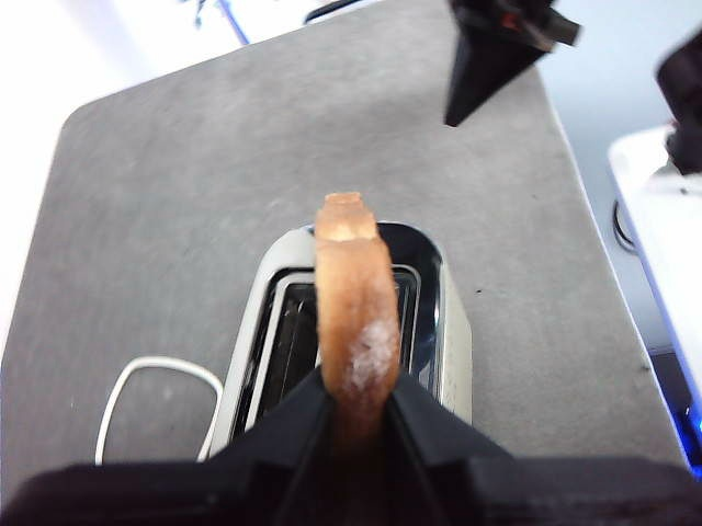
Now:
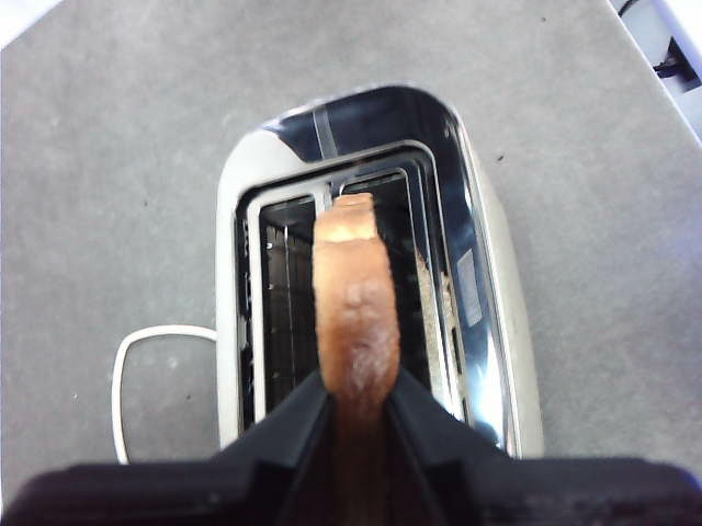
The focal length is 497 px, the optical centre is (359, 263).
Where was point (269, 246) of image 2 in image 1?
[286, 313]
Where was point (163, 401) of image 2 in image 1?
[149, 424]
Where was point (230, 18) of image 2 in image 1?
[297, 128]
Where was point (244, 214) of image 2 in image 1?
[274, 285]
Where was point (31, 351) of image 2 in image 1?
[44, 352]
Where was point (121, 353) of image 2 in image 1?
[125, 374]
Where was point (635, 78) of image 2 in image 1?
[592, 257]
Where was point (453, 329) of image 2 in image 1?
hidden
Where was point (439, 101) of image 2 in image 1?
[432, 244]
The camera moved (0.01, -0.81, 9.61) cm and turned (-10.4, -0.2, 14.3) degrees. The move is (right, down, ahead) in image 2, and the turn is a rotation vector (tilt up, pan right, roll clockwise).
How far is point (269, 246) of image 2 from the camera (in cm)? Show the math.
Same point in image 1: (286, 313)
Lens distortion: small
Corrected for the turn = (286, 313) rotated by (10.4, 0.2, -14.3) degrees = (291, 240)
Shift in x = 291 − 269 = 22 px
Pixels from centre = 291 − 359 = -68 px
Depth = (focal length × move right − pixels from centre × move ahead) / shift = (497 × 0.01 − (-68) × 9.61) / 22 = (4.97 − (-653.48)) / 22 = 658.45 / 22 = 29.9 cm
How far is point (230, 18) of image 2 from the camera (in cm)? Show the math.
Same point in image 1: (297, 128)
Lens distortion: small
Corrected for the turn = (297, 128) rotated by (10.4, 0.2, -14.3) degrees = (250, 47)
Shift in y = 47 − 18 = 29 px
Pixels from centre = 47 − 263 = -216 px
Depth = (focal length × move down − pixels from centre × move ahead) / shift = (497 × (-0.81) − (-216) × 9.61) / 29 = (-402.57 − (-2075.76)) / 29 = 1673.19 / 29 = 57.7 cm
